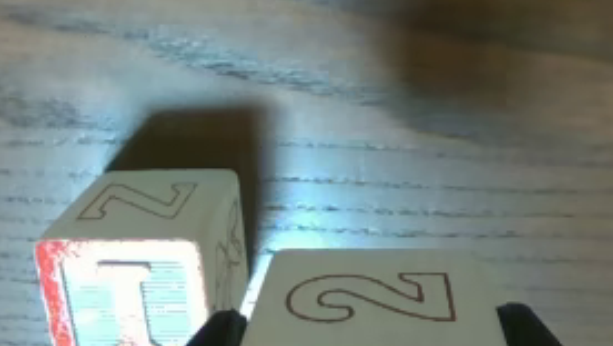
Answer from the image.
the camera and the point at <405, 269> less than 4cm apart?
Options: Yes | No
No
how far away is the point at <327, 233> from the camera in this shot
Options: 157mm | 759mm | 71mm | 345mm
157mm
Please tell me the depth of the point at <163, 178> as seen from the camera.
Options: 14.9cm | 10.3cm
14.9cm
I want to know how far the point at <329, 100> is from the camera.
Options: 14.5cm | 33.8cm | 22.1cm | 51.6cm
14.5cm
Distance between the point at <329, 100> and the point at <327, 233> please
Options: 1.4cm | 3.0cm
3.0cm
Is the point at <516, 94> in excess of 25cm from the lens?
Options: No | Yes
No
